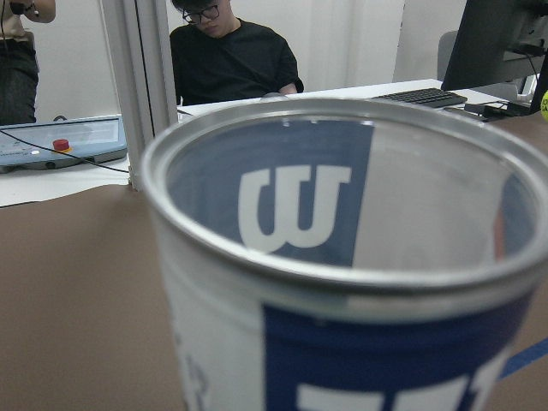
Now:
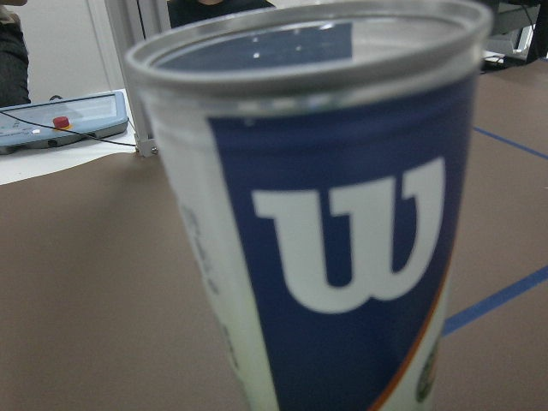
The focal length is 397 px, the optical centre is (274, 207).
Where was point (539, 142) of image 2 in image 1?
hidden
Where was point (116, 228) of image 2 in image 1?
[99, 267]
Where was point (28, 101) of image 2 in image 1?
[33, 119]
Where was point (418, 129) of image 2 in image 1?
moved
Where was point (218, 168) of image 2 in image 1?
moved
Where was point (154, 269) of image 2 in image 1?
[133, 316]
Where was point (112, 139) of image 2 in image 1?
[109, 164]
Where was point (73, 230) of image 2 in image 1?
[54, 267]
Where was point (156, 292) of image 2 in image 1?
[131, 343]
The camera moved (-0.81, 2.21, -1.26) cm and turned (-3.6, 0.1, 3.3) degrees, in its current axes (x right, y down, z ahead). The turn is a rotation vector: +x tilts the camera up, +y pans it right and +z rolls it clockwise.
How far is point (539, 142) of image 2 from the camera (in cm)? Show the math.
In image 1: hidden, so can't triangulate
Depth by eye ~ 51.3 cm
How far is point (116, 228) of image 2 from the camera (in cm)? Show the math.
In image 1: (99, 267)
Lens distortion: small
With the camera's turn undone = (99, 267) rotated by (3.6, -0.1, -3.3) degrees = (103, 252)
Parallax in y = 252 - 228 = 24 px
Pixels from centre = 252 - 207 = 45 px
Depth = (focal length * move down - pixels from centre * move ahead) / parallax = (397 * 2.21 - 45 * (-1.26)) / 24 = (877.37 - (-56.7)) / 24 = 934.07 / 24 = 38.9 cm
